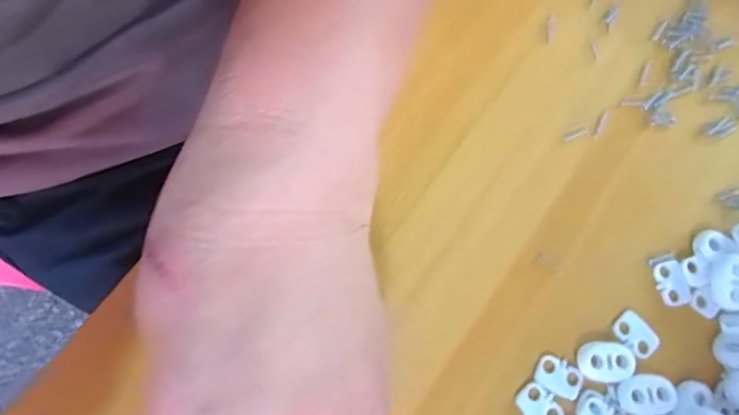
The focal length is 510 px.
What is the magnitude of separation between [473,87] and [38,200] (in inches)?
9.49

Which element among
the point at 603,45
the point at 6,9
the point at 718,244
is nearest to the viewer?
the point at 6,9

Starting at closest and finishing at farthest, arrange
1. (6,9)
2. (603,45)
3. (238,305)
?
(238,305), (6,9), (603,45)

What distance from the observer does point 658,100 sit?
0.229 m

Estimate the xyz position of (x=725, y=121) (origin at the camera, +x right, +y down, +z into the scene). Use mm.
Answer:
(159, -38, 226)

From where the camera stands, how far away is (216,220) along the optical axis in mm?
128

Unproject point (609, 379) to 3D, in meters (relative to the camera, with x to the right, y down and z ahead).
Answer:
(0.094, 0.067, 0.198)

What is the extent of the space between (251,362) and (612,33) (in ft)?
0.710

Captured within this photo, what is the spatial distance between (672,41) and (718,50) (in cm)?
2.2

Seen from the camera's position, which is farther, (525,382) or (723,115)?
(723,115)

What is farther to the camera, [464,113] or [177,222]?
[464,113]

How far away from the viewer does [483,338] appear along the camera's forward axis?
7.80 inches

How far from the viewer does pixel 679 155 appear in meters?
0.223

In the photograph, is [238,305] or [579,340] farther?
[579,340]

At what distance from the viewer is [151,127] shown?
24.9cm

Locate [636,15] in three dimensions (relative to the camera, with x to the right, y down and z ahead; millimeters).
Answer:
(126, -91, 239)

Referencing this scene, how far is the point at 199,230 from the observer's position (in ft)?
0.418

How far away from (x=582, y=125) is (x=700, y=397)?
118 millimetres

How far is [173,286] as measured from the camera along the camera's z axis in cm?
12.5

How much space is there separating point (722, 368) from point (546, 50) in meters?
0.150

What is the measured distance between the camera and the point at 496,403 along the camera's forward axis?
0.639ft

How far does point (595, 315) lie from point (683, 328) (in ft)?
0.119

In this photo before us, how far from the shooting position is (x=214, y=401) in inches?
4.68
